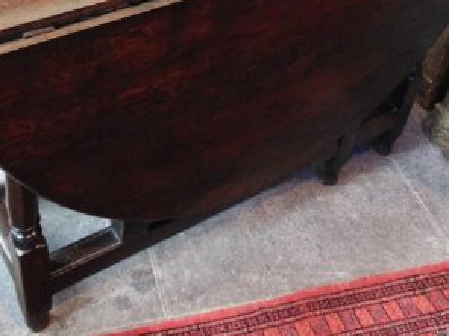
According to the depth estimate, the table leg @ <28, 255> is 7.3 feet from the camera.
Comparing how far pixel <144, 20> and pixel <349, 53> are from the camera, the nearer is pixel <144, 20>.
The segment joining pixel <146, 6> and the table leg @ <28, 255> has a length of 2.1 feet.
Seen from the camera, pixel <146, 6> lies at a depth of 6.4 feet.
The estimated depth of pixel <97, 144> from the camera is 6.7 feet.
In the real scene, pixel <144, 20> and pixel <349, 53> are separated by 2.0 feet, point to point.
